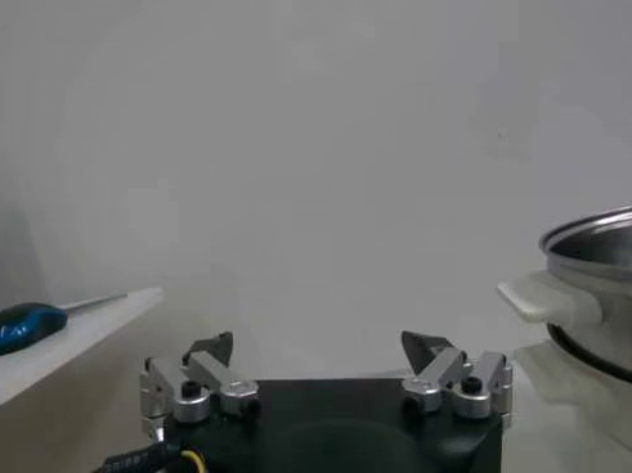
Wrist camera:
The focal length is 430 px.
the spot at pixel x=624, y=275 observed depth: 25.6cm
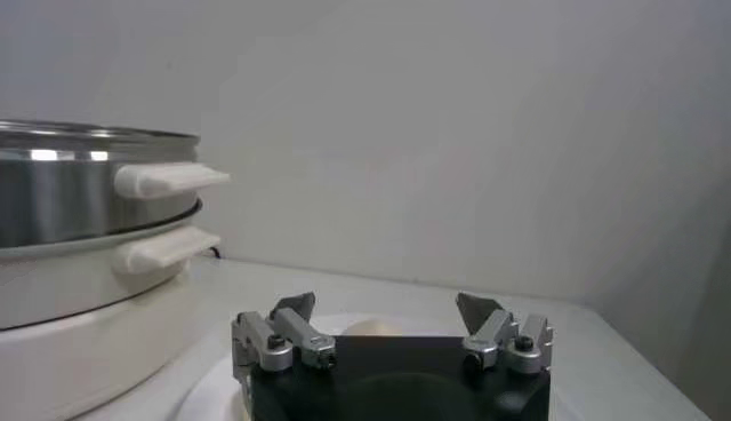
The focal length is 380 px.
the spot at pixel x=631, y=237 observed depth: 57.7cm
